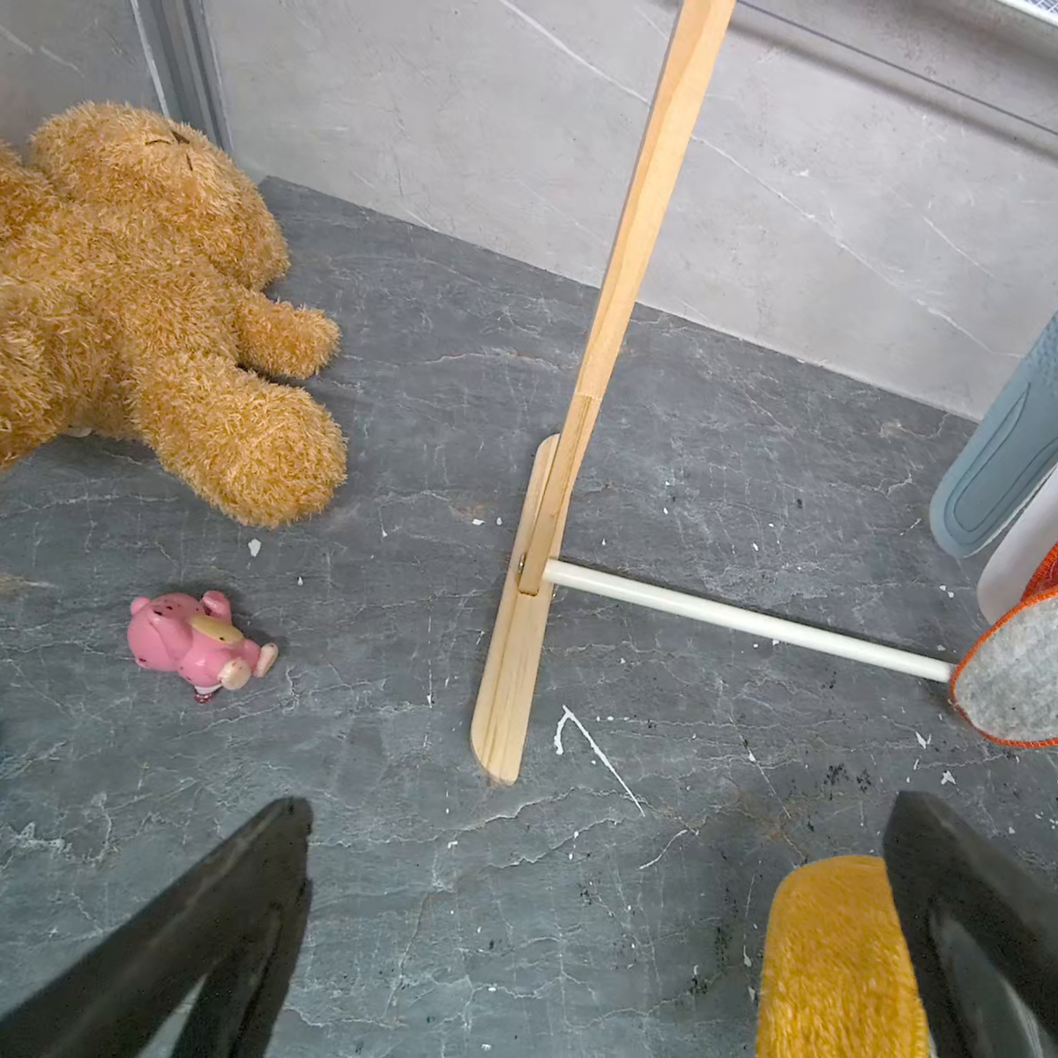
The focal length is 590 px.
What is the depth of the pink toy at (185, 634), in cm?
26.5
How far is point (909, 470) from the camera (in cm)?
53.5
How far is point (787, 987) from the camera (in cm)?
20.8
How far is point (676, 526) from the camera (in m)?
0.435
